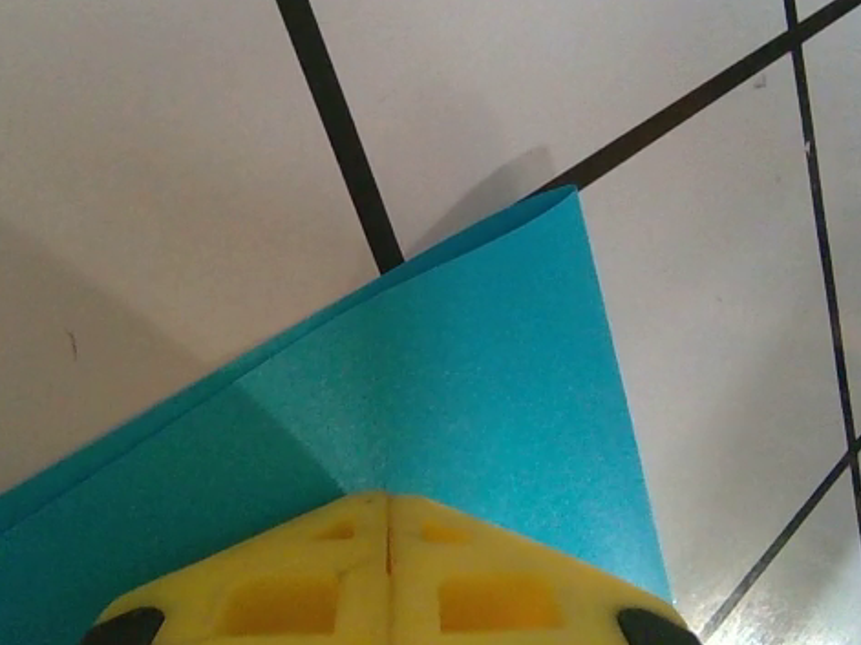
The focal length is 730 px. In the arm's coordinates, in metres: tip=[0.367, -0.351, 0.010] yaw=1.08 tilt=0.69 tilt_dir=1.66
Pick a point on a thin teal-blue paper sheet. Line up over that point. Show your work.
Thin teal-blue paper sheet: pixel (457, 382)
Going straight down, the gripper lands at: (374, 529)
Gap right in the picture ≈ 0.012 m
Gap up in the picture ≈ 0.019 m
Picture right, in the arm's axes = (cos(yaw), sin(yaw)) = (cos(1.08), sin(1.08)) = (0.471, 0.882)
Picture up, in the arm's axes = (-sin(yaw), cos(yaw)) = (-0.882, 0.471)
Move = gap right × picture right + gap up × picture up = 0.012 × (0.471, 0.882) + 0.019 × (-0.882, 0.471) = (-0.011, 0.020) m
New position = tip + move = (0.367, -0.351) + (-0.011, 0.020) = (0.356, -0.331) m
Distance to move = √((-0.011)² + 0.020²) = 0.023 m
Lined up before the move (within 0.02 m)? 0.023 ≥ 0.02, so no
